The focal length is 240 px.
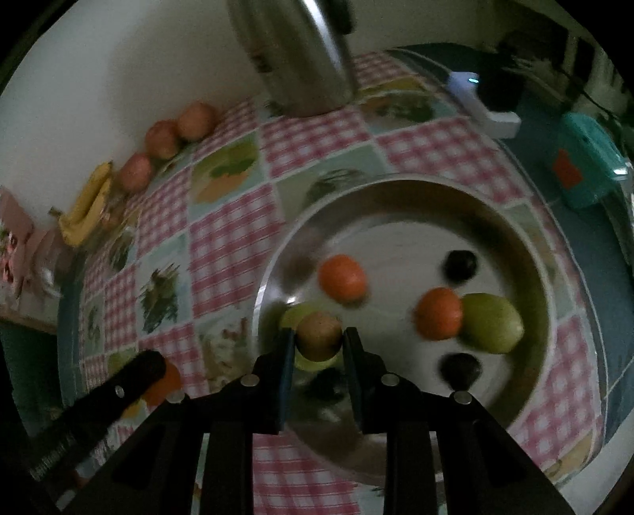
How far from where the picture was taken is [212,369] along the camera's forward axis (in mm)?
214

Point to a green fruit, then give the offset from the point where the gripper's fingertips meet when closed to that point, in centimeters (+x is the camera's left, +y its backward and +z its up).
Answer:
(291, 317), offset (1.8, -4.2, 0.4)

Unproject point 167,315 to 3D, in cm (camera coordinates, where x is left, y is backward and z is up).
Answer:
(18.0, -25.2, -5.3)

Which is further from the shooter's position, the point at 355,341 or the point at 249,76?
the point at 249,76

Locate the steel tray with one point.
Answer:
(532, 255)

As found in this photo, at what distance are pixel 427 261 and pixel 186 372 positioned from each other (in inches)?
10.36

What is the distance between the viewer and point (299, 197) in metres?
0.240

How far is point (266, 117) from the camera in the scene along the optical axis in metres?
0.308

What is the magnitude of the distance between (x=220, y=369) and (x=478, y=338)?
223 millimetres

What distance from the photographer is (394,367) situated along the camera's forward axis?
0.553 ft

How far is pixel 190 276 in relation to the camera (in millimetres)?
256

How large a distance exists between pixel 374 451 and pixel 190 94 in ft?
1.810

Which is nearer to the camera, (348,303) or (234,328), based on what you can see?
(348,303)

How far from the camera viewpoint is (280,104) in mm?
276

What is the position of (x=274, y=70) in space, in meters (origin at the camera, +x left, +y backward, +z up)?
(0.049, -0.213, 0.241)

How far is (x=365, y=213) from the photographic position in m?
0.199

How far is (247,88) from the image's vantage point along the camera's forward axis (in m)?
0.335

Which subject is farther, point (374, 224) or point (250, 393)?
point (374, 224)

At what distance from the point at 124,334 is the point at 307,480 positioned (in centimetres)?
31.8

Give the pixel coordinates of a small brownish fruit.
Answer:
[319,340]
